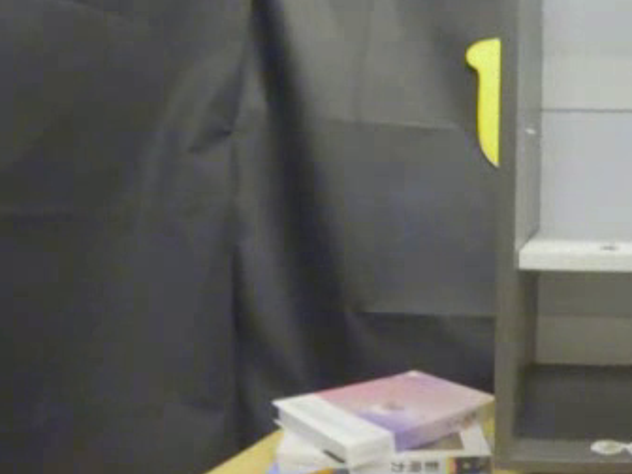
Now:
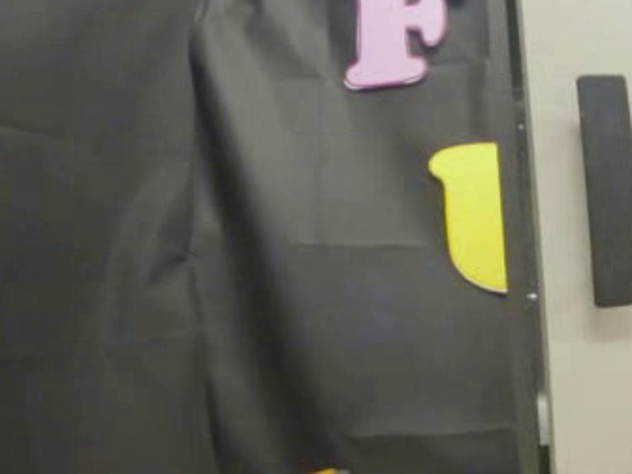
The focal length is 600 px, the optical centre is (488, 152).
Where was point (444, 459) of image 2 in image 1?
[450, 338]
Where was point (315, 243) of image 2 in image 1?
[352, 121]
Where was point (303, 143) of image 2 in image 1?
[350, 32]
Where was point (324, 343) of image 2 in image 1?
[351, 218]
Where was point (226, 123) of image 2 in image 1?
[279, 13]
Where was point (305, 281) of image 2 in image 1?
[340, 159]
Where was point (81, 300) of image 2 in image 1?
[126, 162]
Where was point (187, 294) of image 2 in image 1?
[227, 165]
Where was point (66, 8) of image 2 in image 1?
out of view
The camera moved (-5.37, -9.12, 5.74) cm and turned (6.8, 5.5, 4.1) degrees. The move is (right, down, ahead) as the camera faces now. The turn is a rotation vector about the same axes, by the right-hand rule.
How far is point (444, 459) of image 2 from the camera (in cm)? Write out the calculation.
Match in image 1: (450, 338)
Lens distortion: too large to triangulate
Estimated depth ≈ 88.2 cm
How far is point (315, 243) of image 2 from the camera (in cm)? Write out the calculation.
Match in image 1: (352, 121)
Lens distortion: too large to triangulate
Estimated depth ≈ 102.9 cm
